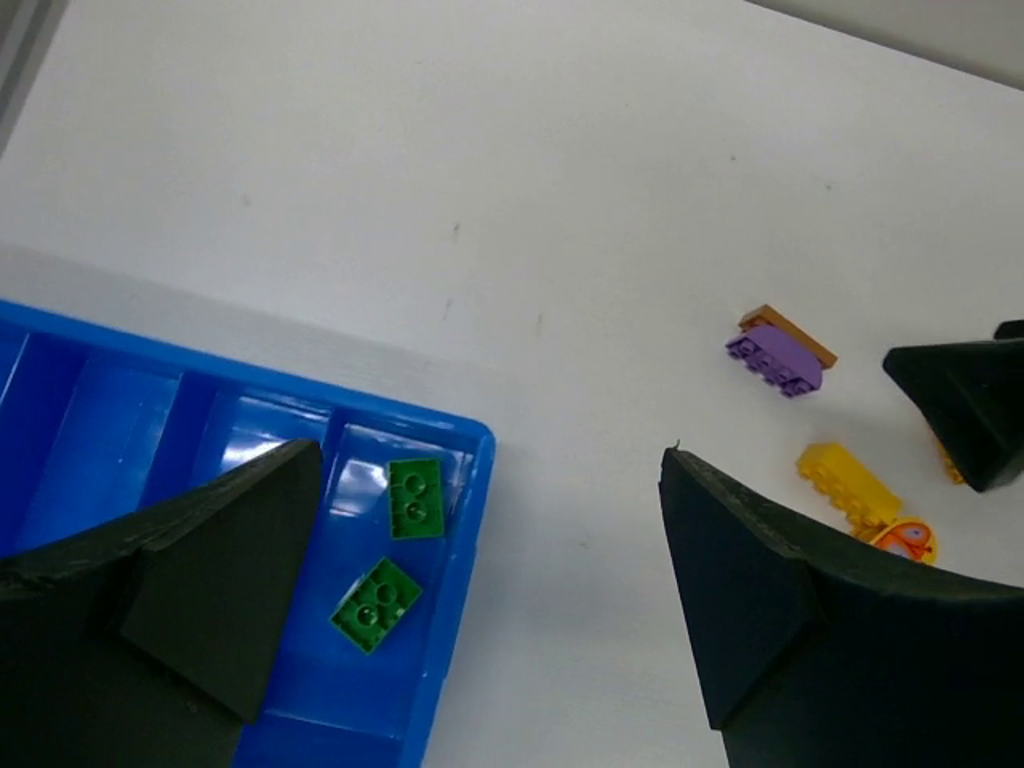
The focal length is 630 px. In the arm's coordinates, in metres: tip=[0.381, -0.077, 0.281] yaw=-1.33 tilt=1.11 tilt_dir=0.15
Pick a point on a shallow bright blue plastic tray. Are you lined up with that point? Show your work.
Shallow bright blue plastic tray: pixel (96, 335)
Spot straight below the gripper: (433, 502)
Gap right in the image ~ -0.174 m
Gap up in the image ~ 0.077 m
Image right, in the arm's axes = (cos(yaw), sin(yaw)) = (cos(-1.33), sin(-1.33)) = (0.238, -0.971)
Image up, in the arm's axes = (-sin(yaw), cos(yaw)) = (0.971, 0.238)
Move = gap right * image right + gap up * image up = -0.174 * (0.238, -0.971) + 0.077 * (0.971, 0.238) = (0.033, 0.187) m
New position = tip + move = (0.381, -0.077) + (0.033, 0.187) = (0.414, 0.110) m
Length of the move = sqrt(0.033**2 + 0.187**2) = 0.190 m
Lined up (within 0.02 m)? 0.190 >= 0.02, so no
